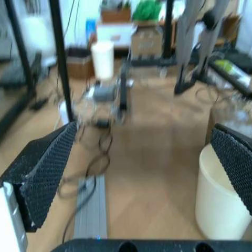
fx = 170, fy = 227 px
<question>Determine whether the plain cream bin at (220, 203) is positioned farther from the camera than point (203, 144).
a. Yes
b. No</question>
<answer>b.</answer>
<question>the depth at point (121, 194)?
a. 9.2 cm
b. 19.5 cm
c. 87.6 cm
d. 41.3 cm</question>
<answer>c.</answer>
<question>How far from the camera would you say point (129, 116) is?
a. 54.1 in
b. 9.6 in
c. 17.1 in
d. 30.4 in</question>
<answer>a.</answer>
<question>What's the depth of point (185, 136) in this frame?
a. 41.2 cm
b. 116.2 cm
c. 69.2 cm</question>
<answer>b.</answer>
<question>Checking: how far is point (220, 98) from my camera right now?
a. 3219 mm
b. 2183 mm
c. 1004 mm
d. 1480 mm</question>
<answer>d.</answer>
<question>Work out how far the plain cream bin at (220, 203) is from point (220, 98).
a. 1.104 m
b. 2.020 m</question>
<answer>a.</answer>
